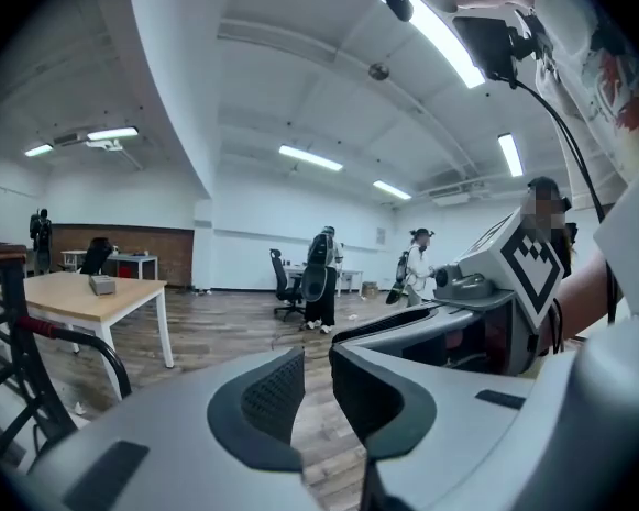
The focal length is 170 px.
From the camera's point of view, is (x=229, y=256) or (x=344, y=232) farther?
(x=344, y=232)

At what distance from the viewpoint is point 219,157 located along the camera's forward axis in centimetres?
340.6

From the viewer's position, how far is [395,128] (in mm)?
2580

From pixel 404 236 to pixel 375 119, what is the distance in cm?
413.7

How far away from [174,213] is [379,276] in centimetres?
666.6

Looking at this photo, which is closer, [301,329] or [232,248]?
[301,329]

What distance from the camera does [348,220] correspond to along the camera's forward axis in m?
5.268

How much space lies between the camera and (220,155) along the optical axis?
3354 mm

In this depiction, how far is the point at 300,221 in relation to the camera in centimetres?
464.2

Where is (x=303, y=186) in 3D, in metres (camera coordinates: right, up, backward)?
(-0.464, 1.982, -4.589)

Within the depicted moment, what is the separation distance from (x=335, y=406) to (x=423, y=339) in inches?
54.10

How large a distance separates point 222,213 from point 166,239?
5.176 feet

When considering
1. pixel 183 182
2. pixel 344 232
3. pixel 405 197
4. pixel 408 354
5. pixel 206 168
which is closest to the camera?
pixel 408 354

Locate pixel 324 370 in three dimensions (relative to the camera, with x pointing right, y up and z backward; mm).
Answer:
(56, -1108, -1403)

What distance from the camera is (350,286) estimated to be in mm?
5578

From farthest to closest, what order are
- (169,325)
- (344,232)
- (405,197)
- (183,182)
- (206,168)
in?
(344,232)
(405,197)
(183,182)
(206,168)
(169,325)

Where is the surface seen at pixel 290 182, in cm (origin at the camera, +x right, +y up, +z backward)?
(-78.8, 203.0, -444.4)

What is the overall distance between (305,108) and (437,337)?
3538 mm

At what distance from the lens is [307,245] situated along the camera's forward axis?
190.44 inches

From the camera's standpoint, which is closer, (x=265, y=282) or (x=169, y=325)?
(x=169, y=325)

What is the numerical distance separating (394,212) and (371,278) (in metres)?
2.708

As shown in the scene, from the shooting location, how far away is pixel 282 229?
4.445 meters

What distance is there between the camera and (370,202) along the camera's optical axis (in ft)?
18.364
